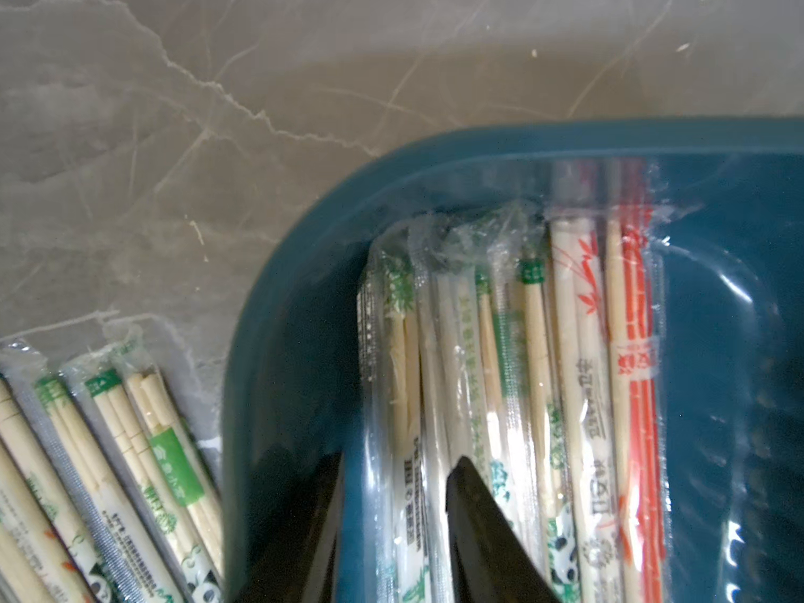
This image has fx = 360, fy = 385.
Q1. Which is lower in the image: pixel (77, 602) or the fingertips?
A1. pixel (77, 602)

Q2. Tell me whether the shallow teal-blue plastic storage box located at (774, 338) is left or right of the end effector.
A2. right

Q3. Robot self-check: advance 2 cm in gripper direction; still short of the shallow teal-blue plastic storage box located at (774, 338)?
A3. yes

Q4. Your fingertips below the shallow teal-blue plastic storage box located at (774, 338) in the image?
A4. yes

